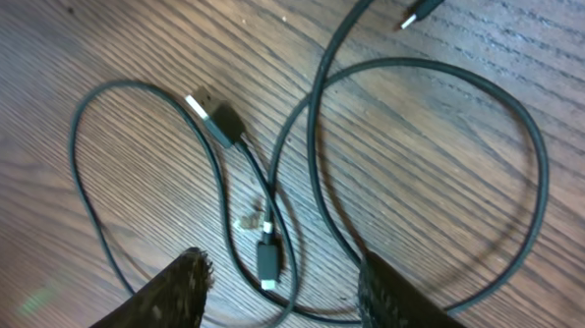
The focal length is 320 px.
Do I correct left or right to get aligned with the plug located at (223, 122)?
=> left
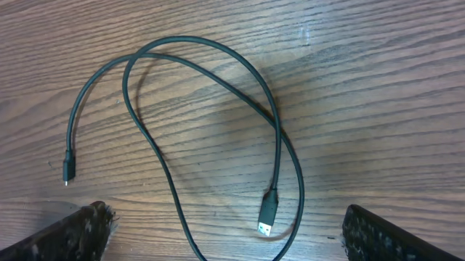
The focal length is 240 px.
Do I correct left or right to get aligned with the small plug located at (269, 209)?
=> right
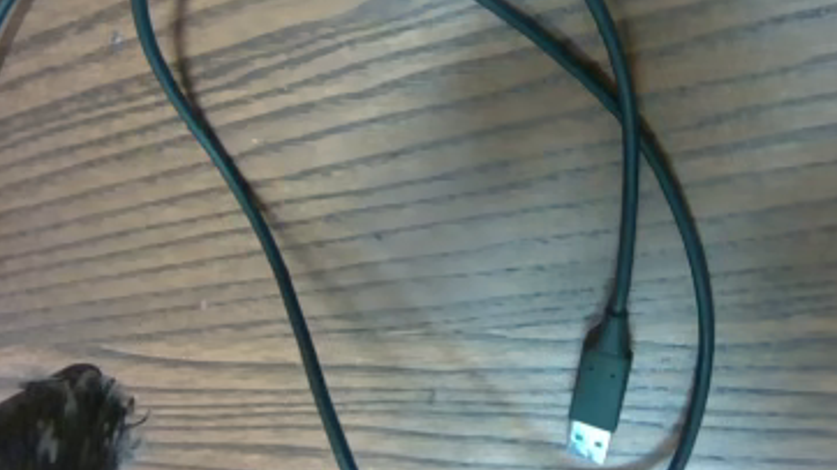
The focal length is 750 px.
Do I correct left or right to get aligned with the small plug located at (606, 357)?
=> right
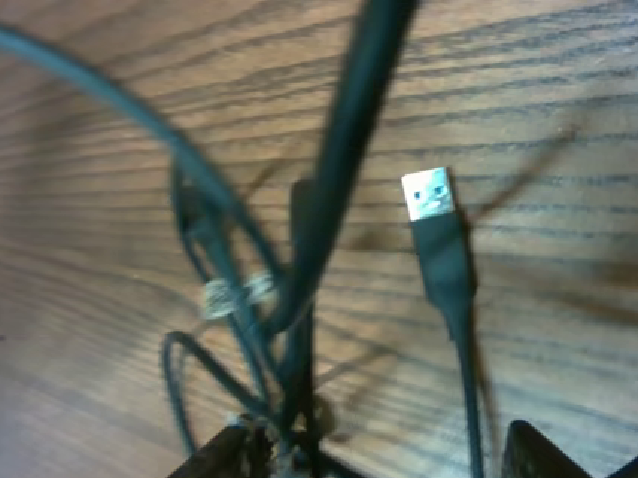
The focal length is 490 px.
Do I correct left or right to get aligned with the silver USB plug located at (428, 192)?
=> right
